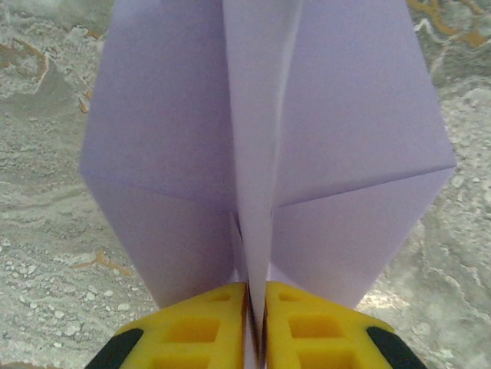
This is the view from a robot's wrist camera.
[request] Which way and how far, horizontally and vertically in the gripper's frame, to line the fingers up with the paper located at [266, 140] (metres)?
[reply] It's 0.004 m right and 0.045 m up in the gripper's frame.
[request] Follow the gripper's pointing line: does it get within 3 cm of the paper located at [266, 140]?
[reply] no
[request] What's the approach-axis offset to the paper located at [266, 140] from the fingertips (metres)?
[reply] Still 0.018 m.
